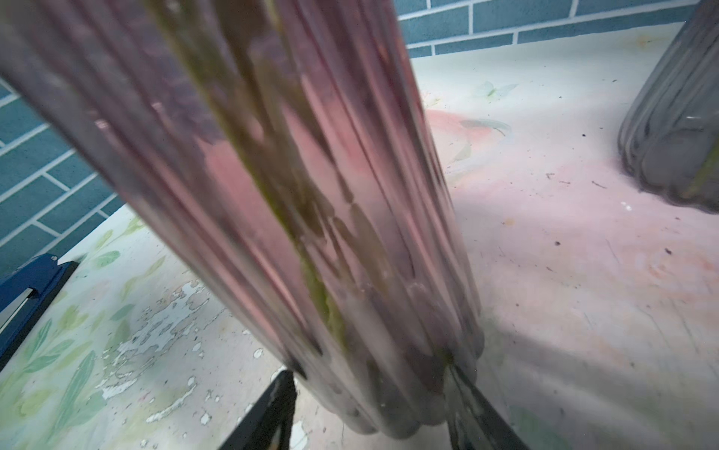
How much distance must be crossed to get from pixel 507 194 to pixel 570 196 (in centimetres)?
4.1

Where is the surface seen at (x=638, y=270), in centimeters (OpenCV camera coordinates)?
(15.9, 1.9, 14.7)

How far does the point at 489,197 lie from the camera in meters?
0.210

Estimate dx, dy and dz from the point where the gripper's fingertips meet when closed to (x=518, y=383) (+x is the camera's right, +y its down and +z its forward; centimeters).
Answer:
(8.1, 2.3, 3.9)

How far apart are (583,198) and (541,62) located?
0.218m

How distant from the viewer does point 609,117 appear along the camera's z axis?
0.223 m

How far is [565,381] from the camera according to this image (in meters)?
0.128

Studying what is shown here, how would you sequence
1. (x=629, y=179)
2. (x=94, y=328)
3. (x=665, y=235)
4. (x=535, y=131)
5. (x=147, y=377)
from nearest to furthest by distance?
(x=665, y=235) → (x=629, y=179) → (x=147, y=377) → (x=535, y=131) → (x=94, y=328)

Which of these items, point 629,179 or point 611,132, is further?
point 611,132

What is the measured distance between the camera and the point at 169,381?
201 millimetres

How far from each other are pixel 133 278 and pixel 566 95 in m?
0.516

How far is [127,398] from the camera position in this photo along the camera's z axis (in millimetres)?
204

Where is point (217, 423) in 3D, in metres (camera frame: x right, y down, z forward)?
(-0.100, 0.118, 0.170)

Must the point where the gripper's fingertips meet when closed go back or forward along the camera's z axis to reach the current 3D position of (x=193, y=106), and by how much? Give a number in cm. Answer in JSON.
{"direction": "back", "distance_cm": 4.5}

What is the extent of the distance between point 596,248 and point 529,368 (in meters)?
0.087

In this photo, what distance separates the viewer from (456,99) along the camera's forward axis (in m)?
0.314

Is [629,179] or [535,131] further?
[535,131]

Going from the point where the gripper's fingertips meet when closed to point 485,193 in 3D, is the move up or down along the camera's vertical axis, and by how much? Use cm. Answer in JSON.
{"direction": "up", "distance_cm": 8.3}

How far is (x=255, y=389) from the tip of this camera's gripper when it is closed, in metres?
0.122

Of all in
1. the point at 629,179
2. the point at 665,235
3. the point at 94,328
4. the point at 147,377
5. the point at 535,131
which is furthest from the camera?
the point at 94,328

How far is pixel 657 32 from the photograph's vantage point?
0.904ft

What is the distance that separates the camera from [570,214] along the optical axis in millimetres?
180

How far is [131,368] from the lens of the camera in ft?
0.723

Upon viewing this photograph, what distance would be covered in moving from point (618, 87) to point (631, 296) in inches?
8.43

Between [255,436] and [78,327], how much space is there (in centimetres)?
36.0

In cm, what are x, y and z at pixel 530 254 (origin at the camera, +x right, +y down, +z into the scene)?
(11.2, 1.2, 17.2)

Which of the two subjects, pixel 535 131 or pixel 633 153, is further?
pixel 535 131
